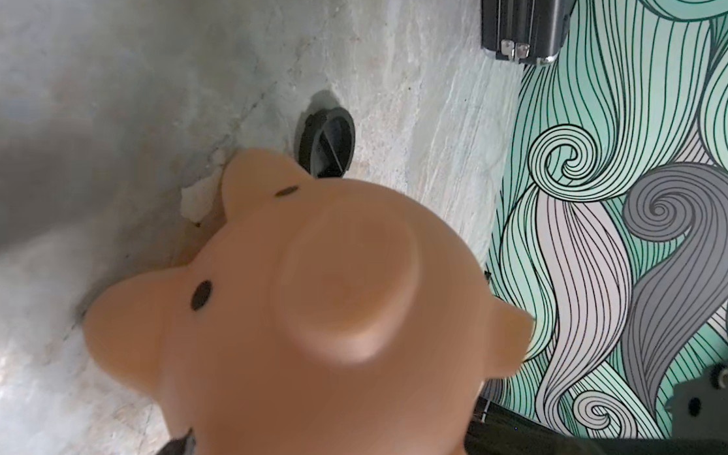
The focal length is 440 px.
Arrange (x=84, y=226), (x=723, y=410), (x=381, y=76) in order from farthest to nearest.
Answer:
(x=381, y=76) > (x=723, y=410) > (x=84, y=226)

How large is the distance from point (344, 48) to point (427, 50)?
0.345 feet

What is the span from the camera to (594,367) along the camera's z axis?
79.2 cm

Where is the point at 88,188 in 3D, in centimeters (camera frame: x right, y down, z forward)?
(-7.2, -1.0, 11.6)

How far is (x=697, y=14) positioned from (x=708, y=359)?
1.615 ft

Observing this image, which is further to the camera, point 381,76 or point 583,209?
point 583,209

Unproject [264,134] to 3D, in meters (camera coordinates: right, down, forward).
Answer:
(-0.038, -0.033, 0.168)

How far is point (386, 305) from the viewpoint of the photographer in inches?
4.05

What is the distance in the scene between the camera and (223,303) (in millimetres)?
110

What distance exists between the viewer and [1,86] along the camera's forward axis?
0.093 meters

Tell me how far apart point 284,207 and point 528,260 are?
2.364 feet

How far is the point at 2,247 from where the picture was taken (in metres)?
0.103

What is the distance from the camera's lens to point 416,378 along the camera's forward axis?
0.102 metres

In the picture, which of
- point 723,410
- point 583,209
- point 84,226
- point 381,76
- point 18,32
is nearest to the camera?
point 18,32

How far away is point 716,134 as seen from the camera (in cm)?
56.8

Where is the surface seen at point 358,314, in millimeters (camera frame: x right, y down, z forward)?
(-1, 18, 101)

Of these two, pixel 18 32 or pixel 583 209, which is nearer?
pixel 18 32

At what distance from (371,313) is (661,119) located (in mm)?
659

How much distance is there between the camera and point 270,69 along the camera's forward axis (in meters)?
0.161

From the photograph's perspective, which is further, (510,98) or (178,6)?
(510,98)

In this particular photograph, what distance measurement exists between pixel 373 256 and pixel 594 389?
865mm

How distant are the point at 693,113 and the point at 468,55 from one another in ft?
1.359

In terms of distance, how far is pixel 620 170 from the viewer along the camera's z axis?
642 mm
